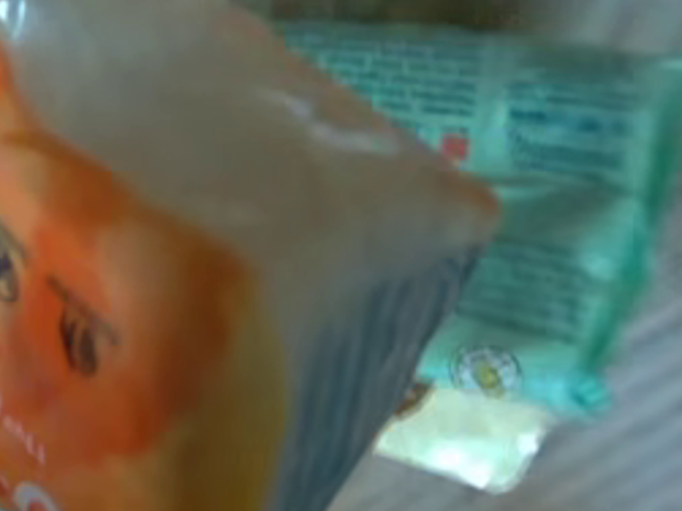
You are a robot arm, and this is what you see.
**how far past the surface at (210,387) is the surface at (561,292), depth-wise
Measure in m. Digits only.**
0.11

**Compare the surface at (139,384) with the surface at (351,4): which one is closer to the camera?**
surface at (139,384)

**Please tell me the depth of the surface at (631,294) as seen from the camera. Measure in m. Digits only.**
0.18

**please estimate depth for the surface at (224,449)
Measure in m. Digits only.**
0.06

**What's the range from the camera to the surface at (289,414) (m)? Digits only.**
0.07

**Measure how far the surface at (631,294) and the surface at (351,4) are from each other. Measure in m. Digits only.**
0.09

